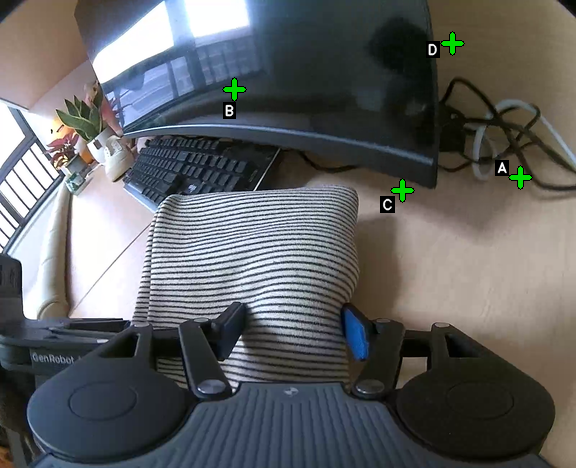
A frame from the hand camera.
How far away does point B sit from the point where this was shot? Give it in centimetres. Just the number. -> 19.0
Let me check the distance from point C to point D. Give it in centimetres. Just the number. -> 19.1
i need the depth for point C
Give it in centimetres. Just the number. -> 25.6
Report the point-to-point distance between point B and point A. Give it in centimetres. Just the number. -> 30.2
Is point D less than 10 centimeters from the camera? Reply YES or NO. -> NO.
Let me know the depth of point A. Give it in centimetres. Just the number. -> 21.2
